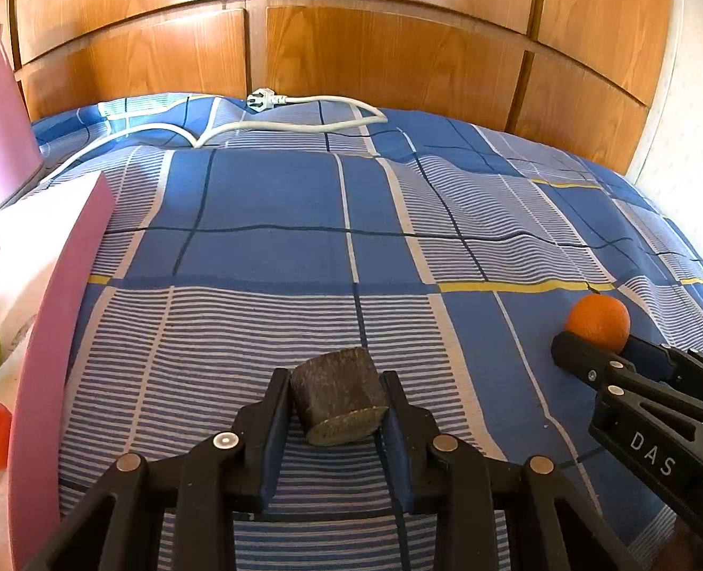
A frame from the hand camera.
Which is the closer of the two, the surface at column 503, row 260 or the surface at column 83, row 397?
The surface at column 83, row 397
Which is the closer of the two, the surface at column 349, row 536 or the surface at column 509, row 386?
The surface at column 349, row 536
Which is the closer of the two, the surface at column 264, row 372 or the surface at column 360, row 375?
The surface at column 360, row 375
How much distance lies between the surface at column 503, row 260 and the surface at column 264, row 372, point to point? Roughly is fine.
Roughly 6 inches
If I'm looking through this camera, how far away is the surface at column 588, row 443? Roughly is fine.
Roughly 4 inches
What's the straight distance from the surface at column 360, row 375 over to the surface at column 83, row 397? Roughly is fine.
Roughly 5 inches
